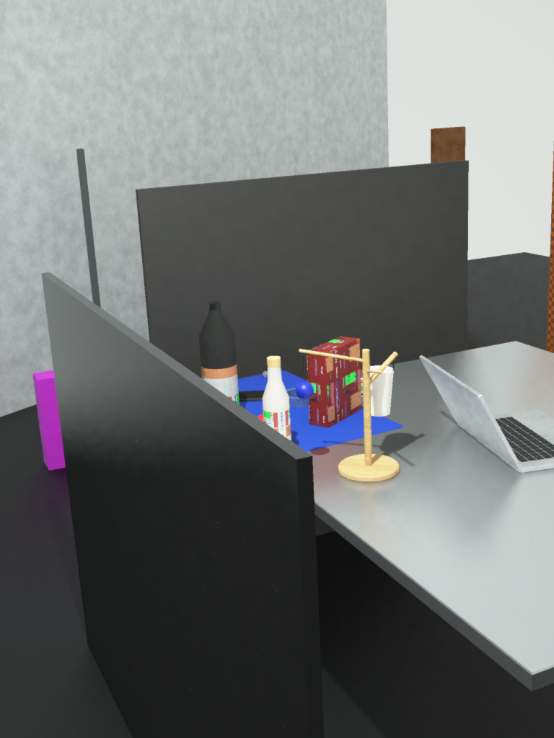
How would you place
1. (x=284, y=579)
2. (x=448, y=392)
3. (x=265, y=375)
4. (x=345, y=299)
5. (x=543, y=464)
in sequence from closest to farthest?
(x=284, y=579) < (x=543, y=464) < (x=448, y=392) < (x=265, y=375) < (x=345, y=299)

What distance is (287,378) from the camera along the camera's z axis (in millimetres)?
2648

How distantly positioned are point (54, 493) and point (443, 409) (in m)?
1.827

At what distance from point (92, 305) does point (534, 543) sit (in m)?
0.964

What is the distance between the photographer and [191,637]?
60.02 inches

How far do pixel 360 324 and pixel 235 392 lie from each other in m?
0.832

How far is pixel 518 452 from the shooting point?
6.544ft

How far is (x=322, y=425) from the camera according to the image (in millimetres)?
2245

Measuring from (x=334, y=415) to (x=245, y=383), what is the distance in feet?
1.475

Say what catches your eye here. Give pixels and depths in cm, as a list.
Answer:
- ball (304,390): 193.8 cm
- cup (381,392): 196.5 cm

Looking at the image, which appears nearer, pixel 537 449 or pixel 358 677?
pixel 537 449

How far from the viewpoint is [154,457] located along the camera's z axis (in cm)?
155.4

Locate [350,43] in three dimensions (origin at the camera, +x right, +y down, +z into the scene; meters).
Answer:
(0.516, -2.294, 6.440)

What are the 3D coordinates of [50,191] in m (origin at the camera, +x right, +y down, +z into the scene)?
(-1.126, -0.885, 4.553)

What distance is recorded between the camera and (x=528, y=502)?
1.780m

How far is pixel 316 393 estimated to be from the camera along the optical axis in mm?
2230

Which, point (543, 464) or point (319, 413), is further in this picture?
point (319, 413)

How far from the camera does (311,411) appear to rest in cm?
225.2
